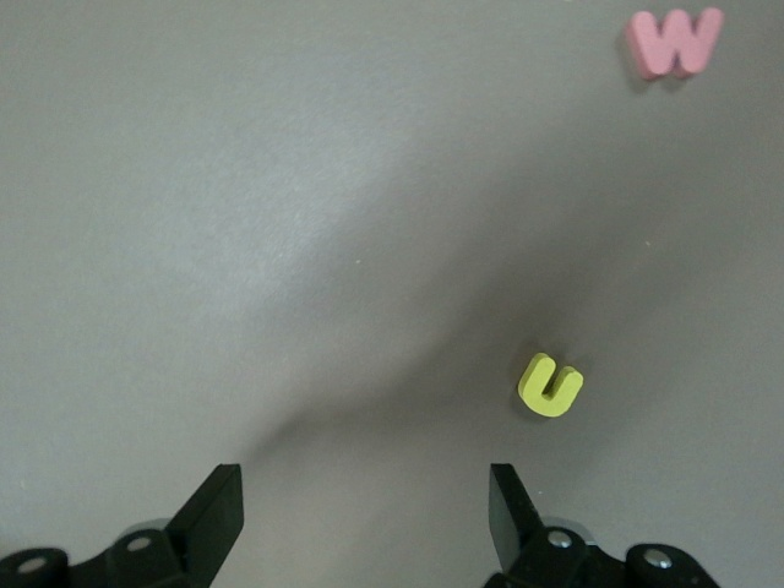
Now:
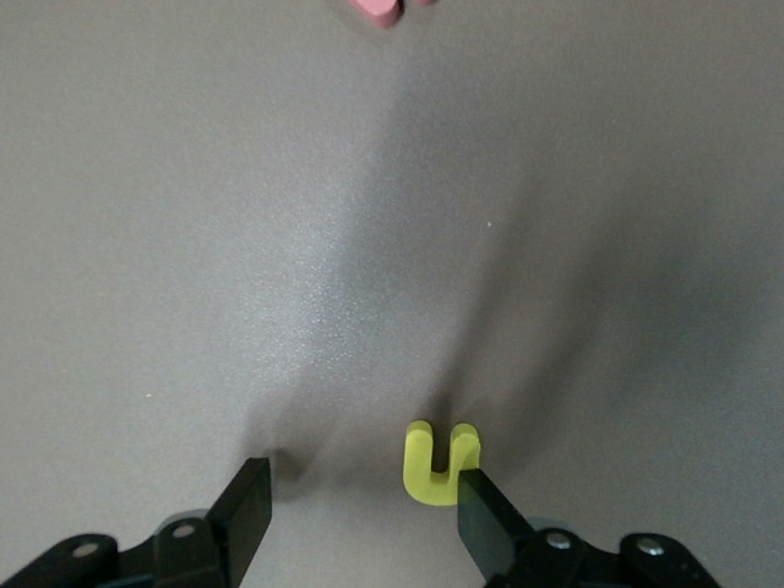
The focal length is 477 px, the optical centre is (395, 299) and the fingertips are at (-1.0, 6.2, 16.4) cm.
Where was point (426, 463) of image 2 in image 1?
[543, 382]
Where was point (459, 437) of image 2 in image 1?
[573, 373]
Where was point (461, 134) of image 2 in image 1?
[664, 186]
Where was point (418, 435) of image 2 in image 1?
[546, 361]
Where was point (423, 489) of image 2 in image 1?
[534, 399]
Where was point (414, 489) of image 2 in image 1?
[529, 397]
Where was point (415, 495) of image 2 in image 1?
[528, 401]
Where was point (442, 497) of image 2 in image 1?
[544, 409]
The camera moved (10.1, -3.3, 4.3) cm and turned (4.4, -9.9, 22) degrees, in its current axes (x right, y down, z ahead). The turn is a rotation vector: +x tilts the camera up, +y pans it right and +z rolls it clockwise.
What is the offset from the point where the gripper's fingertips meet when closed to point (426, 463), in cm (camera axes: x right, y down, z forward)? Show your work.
Match in image 1: (543, 382)
Lens distortion: small
With the camera's turn undone = (543, 382) rotated by (-4.4, 9.9, -22) degrees = (670, 343)
Parallax in x = 670 - 426 = 244 px
Pixels from centre = 670 - 395 = 275 px
Depth = (focal length · move right - pixels from centre · move ahead) / parallax = (477 · 10.1 - 275 · 4.3) / 244 = (4817.7 - 1182.5) / 244 = 3635.2 / 244 = 14.9 cm
Right of the camera = (x - centre x) · depth / focal length = (426 - 395) · 14.9 / 477 = 1.0 cm
Down from the camera = (y - centre y) · depth / focal length = (463 - 299) · 14.9 / 477 = 5.1 cm
From the fingertips = (right, down, depth) - fingertips = (1.0, 5.1, 14.9) - (-1.0, 6.2, 16.4) = (2.0, -1.1, -1.5) cm
Between the fingers? maybe
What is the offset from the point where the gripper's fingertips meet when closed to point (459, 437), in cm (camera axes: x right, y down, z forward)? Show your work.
Match in image 1: (573, 373)
Lens distortion: small
With the camera's turn undone = (573, 373) rotated by (-4.4, 9.9, -22) degrees = (699, 322)
Parallax in x = 699 - 459 = 240 px
Pixels from centre = 699 - 395 = 304 px
Depth = (focal length · move right - pixels from centre · move ahead) / parallax = (477 · 10.1 - 304 · 4.3) / 240 = (4817.7 - 1307.2) / 240 = 3510.5 / 240 = 14.6 cm
Right of the camera = (x - centre x) · depth / focal length = (459 - 395) · 14.6 / 477 = 2.0 cm
Down from the camera = (y - centre y) · depth / focal length = (437 - 299) · 14.6 / 477 = 4.2 cm
From the fingertips = (right, down, depth) - fingertips = (2.0, 4.2, 14.6) - (-1.0, 6.2, 16.4) = (3.0, -2.0, -1.8) cm
Between the fingers? no
